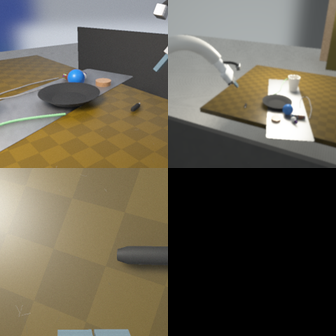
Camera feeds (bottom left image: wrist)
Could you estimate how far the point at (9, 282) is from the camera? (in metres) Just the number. 0.24
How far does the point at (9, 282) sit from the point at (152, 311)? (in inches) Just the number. 4
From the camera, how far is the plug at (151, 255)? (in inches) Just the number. 8
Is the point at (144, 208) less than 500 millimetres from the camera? Yes
